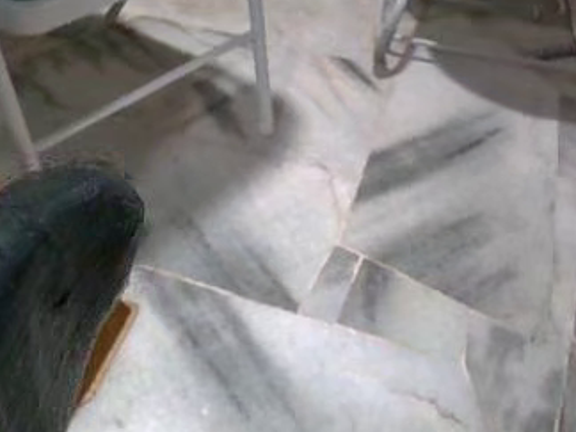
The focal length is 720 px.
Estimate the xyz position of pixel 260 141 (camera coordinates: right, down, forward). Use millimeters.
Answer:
(-45, -124, 1191)

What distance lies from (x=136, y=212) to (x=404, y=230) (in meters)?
1.021

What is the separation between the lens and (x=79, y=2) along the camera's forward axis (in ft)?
2.544

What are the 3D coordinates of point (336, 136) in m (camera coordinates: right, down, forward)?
(0.083, -0.137, 1.221)

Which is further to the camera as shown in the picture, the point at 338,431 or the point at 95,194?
the point at 338,431

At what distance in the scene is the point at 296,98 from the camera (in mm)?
1271

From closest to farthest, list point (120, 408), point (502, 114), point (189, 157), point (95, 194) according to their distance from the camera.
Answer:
point (95, 194) → point (120, 408) → point (189, 157) → point (502, 114)

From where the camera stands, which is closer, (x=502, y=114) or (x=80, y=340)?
(x=80, y=340)

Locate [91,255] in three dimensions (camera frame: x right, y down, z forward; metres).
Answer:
(-0.023, 0.004, 0.086)

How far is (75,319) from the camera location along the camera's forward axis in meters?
0.084

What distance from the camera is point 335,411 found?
2.974ft

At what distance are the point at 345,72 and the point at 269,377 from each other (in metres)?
0.637

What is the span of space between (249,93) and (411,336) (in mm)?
525

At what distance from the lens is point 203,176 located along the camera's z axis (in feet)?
3.697

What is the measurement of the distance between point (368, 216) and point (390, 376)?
26.4cm

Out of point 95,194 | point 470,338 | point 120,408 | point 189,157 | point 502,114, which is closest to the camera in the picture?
point 95,194

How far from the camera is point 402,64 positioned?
137.1 centimetres

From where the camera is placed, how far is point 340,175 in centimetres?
116.2

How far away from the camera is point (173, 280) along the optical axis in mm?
999

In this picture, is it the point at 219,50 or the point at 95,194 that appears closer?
the point at 95,194

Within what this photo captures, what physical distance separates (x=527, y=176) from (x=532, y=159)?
49mm

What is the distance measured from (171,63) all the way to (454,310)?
0.666m

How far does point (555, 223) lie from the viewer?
114.5 cm
